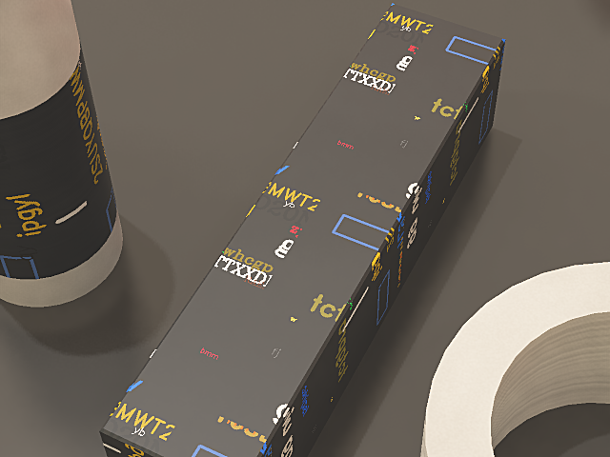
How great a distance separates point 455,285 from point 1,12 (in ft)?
0.543

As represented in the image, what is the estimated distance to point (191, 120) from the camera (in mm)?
432

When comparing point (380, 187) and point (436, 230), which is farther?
point (436, 230)

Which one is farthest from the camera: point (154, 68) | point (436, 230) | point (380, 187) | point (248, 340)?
point (154, 68)

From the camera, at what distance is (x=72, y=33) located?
32.3 centimetres

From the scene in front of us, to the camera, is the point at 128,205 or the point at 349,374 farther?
the point at 128,205

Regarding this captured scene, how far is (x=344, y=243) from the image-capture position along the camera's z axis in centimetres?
34.3

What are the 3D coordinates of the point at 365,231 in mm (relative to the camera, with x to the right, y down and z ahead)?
(17, 1, 346)

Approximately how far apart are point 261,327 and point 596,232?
0.131 m

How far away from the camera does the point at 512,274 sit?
0.388 m

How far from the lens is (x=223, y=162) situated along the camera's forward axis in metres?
0.420

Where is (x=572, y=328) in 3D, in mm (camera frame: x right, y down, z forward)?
(71, 27, 324)

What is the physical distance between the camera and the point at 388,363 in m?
0.368

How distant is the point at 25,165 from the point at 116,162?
0.089 meters

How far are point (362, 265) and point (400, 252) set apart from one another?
30mm

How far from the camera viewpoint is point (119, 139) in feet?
1.402

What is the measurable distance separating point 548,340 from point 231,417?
8.6 centimetres

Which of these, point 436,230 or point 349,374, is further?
point 436,230

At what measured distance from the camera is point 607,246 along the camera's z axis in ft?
1.293

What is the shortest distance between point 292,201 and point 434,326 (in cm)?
6.2

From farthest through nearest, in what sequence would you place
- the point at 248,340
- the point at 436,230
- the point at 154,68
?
the point at 154,68 → the point at 436,230 → the point at 248,340

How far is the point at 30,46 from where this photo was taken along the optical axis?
1.009ft

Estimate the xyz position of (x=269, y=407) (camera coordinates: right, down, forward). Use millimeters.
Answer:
(-9, 46, 311)
